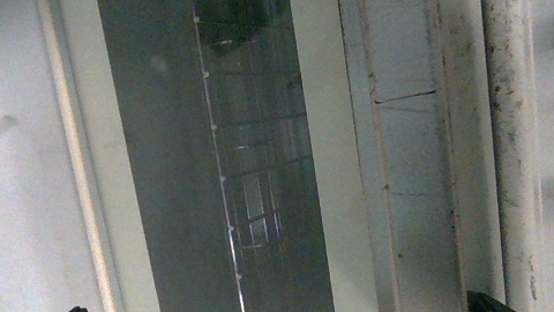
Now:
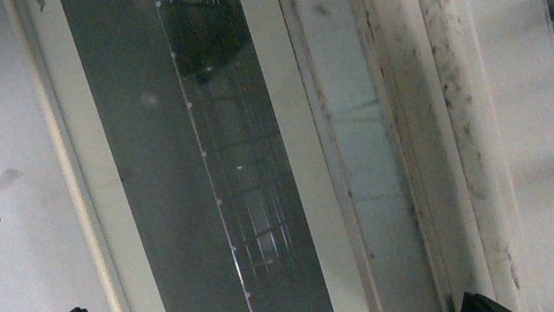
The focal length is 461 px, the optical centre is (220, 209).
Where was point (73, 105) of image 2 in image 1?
[85, 57]
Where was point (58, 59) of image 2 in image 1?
[75, 6]
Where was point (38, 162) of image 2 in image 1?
[38, 112]
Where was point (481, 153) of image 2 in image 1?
[522, 160]
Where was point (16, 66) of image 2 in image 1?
[26, 8]
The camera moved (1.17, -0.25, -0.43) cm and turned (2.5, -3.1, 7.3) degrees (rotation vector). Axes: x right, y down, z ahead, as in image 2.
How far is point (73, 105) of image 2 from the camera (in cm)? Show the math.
Match in image 1: (85, 57)
Lens distortion: small
Corrected for the turn = (85, 57) rotated by (-2.5, 3.1, -7.3) degrees = (97, 97)
Shift in x = 97 - 73 = 24 px
Pixels from centre = 97 - 220 = -123 px
Depth = (focal length * move right - pixels from centre * move ahead) / shift = (461 * 1.17 - (-123) * (-0.43)) / 24 = (539.37 - 52.89) / 24 = 486.48 / 24 = 20.3 cm
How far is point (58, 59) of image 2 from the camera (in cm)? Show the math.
Match in image 1: (75, 6)
Lens distortion: small
Corrected for the turn = (75, 6) rotated by (-2.5, 3.1, -7.3) degrees = (82, 50)
Shift in x = 82 - 58 = 24 px
Pixels from centre = 82 - 220 = -138 px
Depth = (focal length * move right - pixels from centre * move ahead) / shift = (461 * 1.17 - (-138) * (-0.43)) / 24 = (539.37 - 59.34) / 24 = 480.03 / 24 = 20.0 cm
